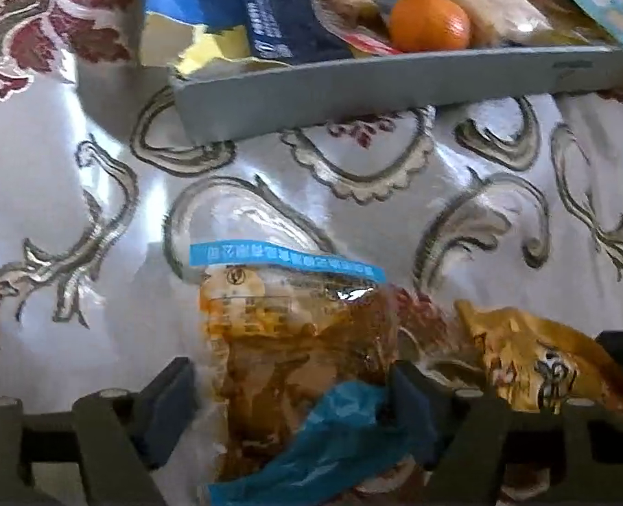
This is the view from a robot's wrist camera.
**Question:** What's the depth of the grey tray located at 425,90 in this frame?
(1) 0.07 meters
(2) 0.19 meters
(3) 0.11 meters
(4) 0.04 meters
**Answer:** 2

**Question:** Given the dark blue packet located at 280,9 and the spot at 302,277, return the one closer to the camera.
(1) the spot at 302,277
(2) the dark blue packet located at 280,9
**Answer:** 1

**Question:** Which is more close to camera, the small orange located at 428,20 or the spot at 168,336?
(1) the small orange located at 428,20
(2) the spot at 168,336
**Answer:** 2

